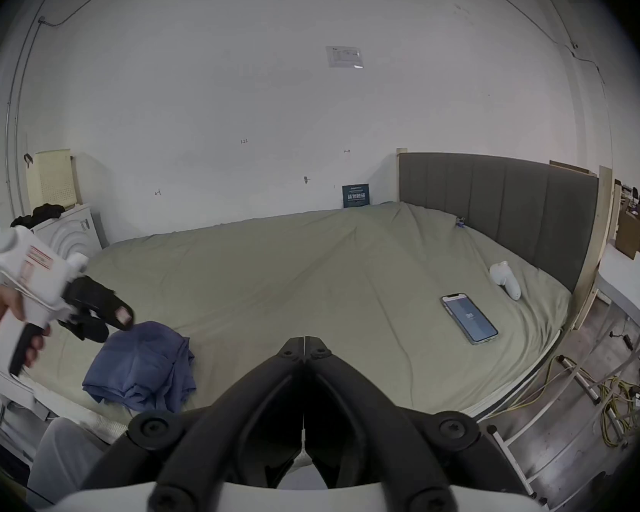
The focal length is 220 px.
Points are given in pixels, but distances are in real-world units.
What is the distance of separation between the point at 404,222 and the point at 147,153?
1549mm

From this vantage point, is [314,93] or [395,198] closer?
[314,93]

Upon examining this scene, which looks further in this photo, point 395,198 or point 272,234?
point 395,198

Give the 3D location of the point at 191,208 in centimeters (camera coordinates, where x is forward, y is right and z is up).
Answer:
(120.3, -81.3, 29.8)

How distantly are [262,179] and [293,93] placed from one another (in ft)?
1.85

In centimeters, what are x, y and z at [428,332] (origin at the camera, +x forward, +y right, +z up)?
(35.7, 20.2, -14.2)

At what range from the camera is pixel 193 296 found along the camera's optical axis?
507mm

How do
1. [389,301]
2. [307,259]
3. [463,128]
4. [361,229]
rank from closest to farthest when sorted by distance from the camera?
[389,301] → [307,259] → [361,229] → [463,128]

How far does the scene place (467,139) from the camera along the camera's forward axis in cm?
128.4

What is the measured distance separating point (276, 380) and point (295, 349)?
0.03m

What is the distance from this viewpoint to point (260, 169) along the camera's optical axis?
1.19 meters

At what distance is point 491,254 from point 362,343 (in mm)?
507

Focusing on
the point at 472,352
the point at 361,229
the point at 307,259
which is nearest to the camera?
the point at 472,352

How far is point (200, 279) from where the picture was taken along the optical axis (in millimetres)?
585

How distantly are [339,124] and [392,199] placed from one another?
600 mm

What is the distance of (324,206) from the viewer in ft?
4.40

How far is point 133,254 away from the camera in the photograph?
0.82 metres

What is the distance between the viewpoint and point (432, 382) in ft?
0.88

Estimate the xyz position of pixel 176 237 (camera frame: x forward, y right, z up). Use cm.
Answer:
(101.2, -77.9, 9.9)

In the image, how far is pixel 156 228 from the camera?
1.20 m

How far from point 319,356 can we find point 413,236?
72.1 centimetres

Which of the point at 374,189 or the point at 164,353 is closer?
the point at 164,353

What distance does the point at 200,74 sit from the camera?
0.87m
